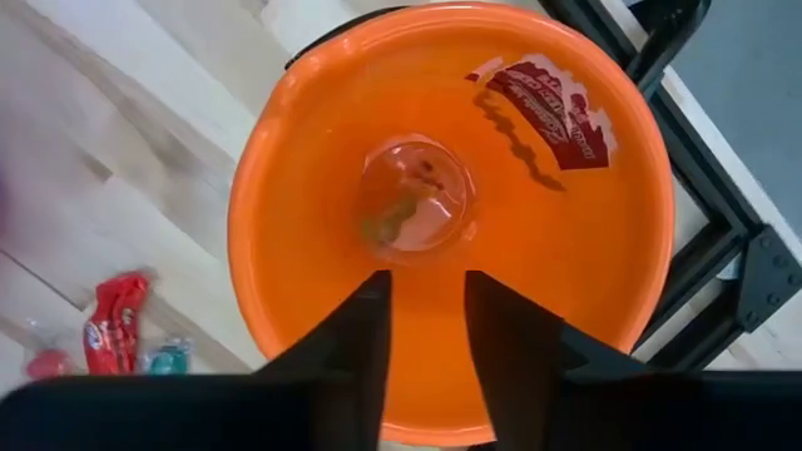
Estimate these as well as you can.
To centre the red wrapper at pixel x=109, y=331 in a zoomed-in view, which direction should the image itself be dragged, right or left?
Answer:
Right
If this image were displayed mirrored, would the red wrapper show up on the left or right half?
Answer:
Right
